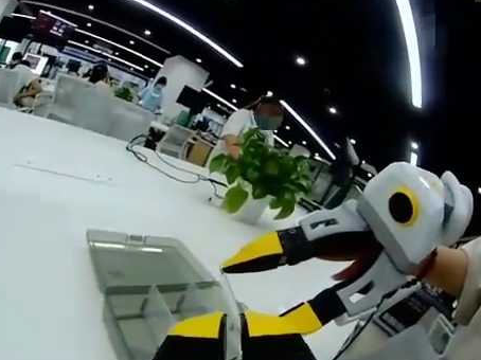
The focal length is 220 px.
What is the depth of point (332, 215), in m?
0.178
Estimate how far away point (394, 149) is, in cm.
391.0
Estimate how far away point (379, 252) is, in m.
0.157
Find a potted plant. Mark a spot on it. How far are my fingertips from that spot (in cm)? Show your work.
Where the fingertips would meet: pixel (238, 318), depth ≈ 11.6 cm
Potted plant: pixel (265, 177), depth ≈ 70.4 cm
Ahead = object depth - fingertip depth = 70.4 - 11.6 = 58.8 cm
Right of the fingertips ≈ 10.3 cm
Down from the fingertips ≈ -17.7 cm
Total distance = sqrt(ahead^2 + right^2 + down^2) = sqrt(58.8^2 + 10.3^2 + (-17.7)^2) = 62.3 cm
